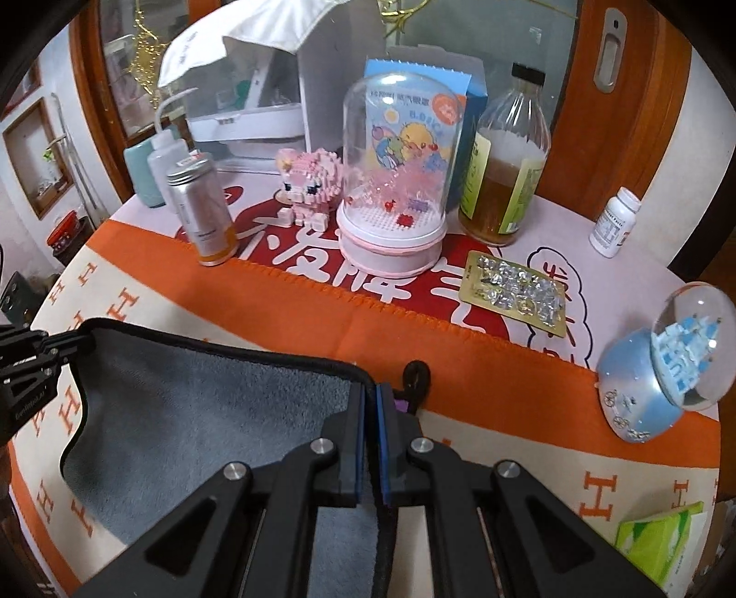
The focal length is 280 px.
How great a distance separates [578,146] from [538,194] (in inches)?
4.83

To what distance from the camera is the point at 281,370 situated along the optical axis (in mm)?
191

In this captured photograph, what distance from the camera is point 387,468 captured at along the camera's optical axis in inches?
2.72

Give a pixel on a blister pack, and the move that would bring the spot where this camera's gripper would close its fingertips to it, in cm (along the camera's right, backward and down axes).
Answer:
(515, 285), offset (14.3, -11.9, -6.7)

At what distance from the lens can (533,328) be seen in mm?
229

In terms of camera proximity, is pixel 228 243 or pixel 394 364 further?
pixel 228 243

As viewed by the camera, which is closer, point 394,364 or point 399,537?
point 399,537

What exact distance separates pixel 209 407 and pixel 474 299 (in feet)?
0.782

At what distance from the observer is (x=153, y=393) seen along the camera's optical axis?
0.580ft

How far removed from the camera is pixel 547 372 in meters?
0.204

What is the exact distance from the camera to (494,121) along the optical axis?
192 mm

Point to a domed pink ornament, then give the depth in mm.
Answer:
[391, 184], 217 mm

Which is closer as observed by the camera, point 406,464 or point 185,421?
point 406,464

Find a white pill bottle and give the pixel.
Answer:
(614,221)

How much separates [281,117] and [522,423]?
40.9 centimetres

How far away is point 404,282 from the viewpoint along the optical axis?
25.5 cm

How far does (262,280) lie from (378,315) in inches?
4.57

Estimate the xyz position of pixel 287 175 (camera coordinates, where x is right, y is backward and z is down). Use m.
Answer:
(-0.084, -0.254, -0.145)

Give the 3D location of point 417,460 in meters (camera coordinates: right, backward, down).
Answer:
(0.014, -0.070, 0.040)

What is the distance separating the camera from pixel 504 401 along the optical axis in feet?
0.632

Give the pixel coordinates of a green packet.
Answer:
(658, 543)

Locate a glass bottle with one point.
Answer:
(506, 157)

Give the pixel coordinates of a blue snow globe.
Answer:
(667, 363)
